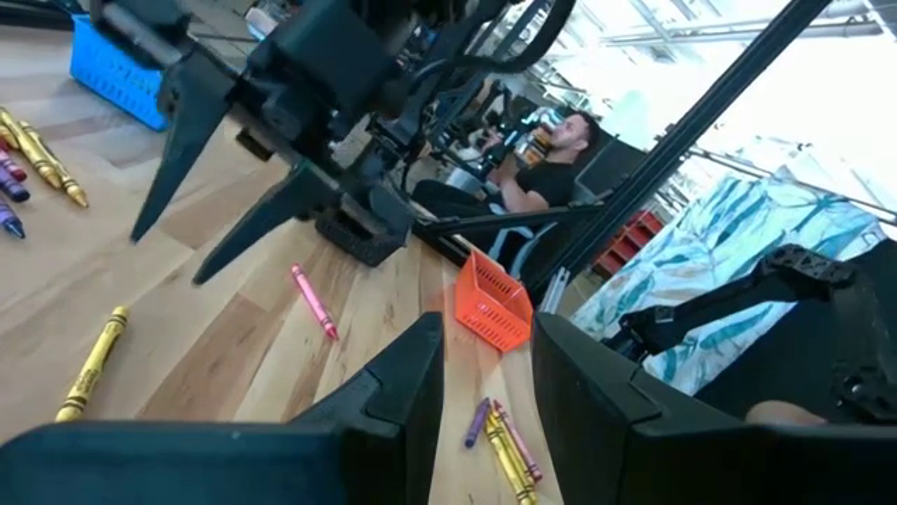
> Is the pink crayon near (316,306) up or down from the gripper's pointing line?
down
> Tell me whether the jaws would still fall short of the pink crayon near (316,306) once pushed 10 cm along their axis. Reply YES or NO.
YES
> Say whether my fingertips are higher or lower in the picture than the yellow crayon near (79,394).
higher
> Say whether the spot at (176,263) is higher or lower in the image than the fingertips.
higher
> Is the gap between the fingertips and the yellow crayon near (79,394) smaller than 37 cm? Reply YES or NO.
YES
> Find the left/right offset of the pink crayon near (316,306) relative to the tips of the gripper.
136 mm to the left
